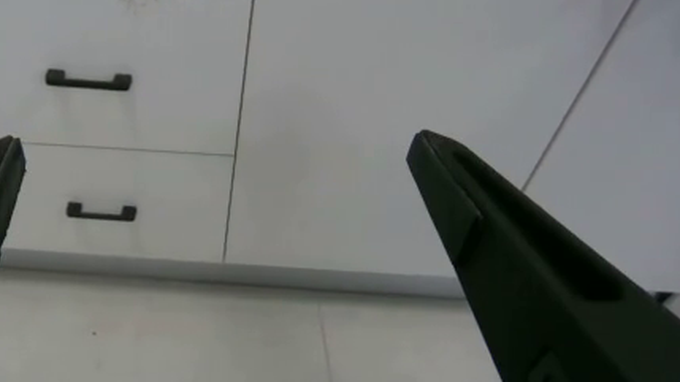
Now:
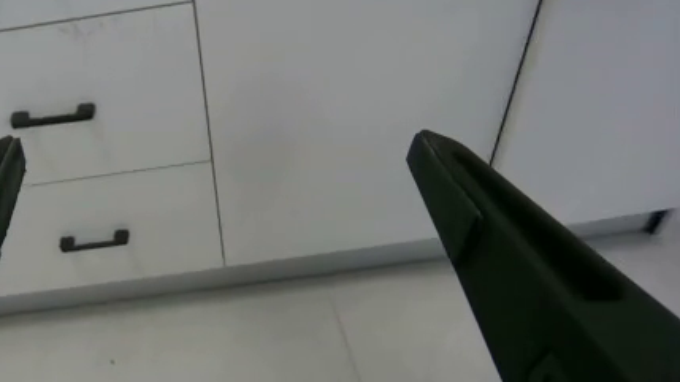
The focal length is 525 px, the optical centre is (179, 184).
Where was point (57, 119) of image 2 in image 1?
[92, 84]
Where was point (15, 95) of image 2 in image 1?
[54, 51]
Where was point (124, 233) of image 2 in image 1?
[132, 210]
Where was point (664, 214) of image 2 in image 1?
[670, 296]
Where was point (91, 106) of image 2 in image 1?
[128, 78]
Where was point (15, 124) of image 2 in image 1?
[49, 81]
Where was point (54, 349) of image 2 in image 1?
[40, 310]
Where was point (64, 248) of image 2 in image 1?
[70, 212]
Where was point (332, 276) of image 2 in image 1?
[326, 293]
